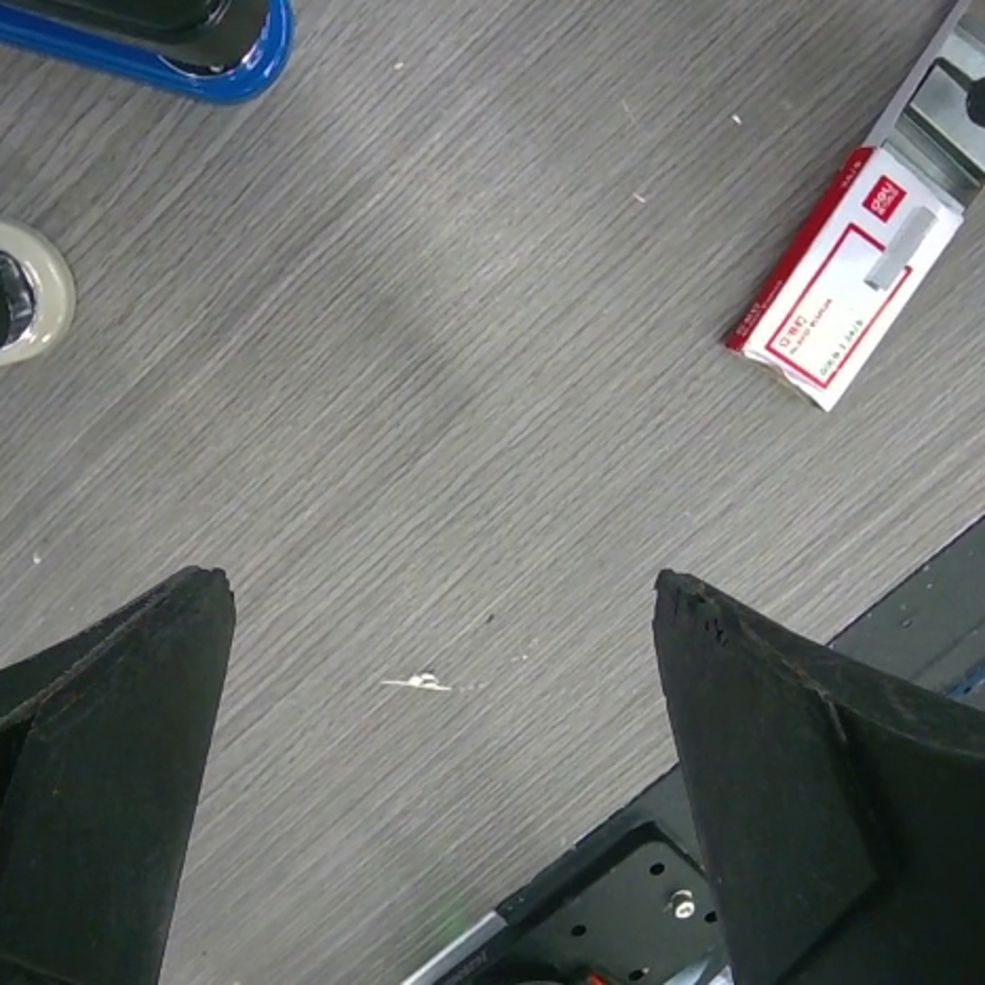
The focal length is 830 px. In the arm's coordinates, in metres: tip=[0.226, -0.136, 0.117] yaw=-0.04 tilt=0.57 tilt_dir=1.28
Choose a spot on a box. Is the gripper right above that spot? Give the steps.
Box: at (889, 216)
Spot straight below the gripper: (388, 432)
Gap right in the picture ≈ 0.145 m
Gap up in the picture ≈ 0.062 m
Picture right, in the arm's axes = (cos(yaw), sin(yaw)) = (cos(-0.04), sin(-0.04)) = (0.999, -0.040)
Picture up, in the arm's axes = (-sin(yaw), cos(yaw)) = (0.040, 0.999)
Move = gap right × picture right + gap up × picture up = 0.145 × (0.999, -0.040) + 0.062 × (0.040, 0.999) = (0.147, 0.056) m
New position = tip + move = (0.226, -0.136) + (0.147, 0.056) = (0.373, -0.080) m
Length of the move = √(0.147² + 0.056²) = 0.157 m
Lined up (within 0.02 m)? 0.157 ≥ 0.02, so no
